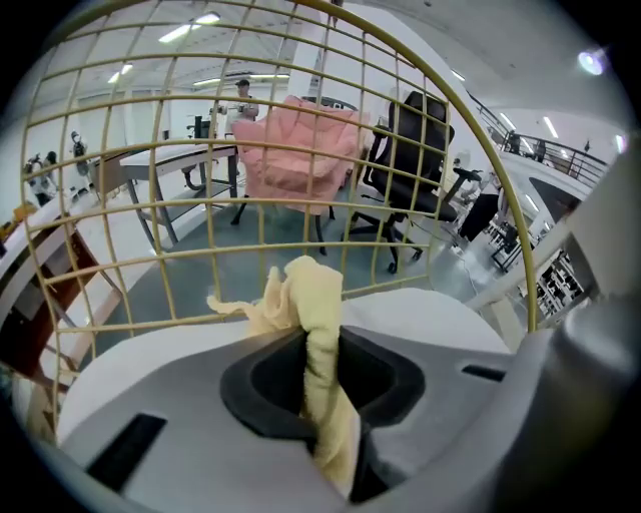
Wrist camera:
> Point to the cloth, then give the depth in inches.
313,311, 4 in
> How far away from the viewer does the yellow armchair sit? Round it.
Not in frame.
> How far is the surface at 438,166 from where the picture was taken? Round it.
33 in.
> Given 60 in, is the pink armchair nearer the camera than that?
Yes.
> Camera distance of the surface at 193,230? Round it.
30 in.
